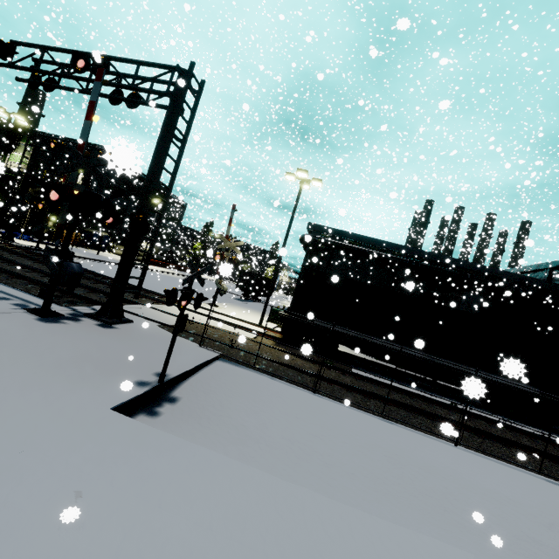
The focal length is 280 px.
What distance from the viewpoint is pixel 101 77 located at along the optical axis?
332 inches

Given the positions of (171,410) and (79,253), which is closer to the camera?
(171,410)

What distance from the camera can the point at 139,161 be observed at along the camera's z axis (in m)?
1.50

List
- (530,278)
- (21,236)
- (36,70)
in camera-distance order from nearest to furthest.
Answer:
(36,70), (21,236), (530,278)

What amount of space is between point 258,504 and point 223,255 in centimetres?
1784

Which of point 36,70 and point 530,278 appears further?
point 530,278

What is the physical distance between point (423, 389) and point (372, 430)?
23.6 ft

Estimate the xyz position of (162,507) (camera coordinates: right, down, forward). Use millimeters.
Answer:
(-1294, 2535, 3102)

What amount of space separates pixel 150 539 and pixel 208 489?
0.89m

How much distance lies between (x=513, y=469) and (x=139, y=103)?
16540 mm

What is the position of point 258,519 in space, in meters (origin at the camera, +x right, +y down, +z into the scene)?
(-0.25, 2.84, 3.31)

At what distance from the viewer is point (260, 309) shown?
27.4 m

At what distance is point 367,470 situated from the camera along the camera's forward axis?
5.66 m

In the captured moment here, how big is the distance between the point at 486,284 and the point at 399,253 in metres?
8.56

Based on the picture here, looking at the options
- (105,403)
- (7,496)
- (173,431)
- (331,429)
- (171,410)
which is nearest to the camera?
(7,496)

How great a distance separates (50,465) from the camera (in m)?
3.21

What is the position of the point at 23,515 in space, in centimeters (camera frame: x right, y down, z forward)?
(-238, 219, 259)

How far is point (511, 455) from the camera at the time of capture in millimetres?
8094

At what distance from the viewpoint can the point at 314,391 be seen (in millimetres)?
8594

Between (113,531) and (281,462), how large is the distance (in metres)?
3.19

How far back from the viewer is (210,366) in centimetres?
848

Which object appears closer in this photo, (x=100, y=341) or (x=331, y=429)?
(x=331, y=429)

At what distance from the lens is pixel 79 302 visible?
36.2ft
